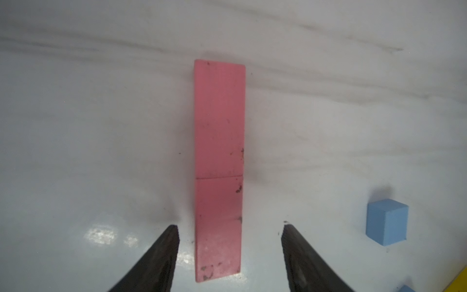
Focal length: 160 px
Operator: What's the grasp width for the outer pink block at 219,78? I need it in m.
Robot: 0.027 meters
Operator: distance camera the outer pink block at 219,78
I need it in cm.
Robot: 8.7 centimeters
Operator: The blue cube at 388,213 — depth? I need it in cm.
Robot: 13.7 centimeters
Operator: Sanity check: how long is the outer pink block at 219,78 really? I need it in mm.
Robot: 117 millimeters
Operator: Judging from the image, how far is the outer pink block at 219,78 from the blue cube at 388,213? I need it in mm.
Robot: 170 millimeters
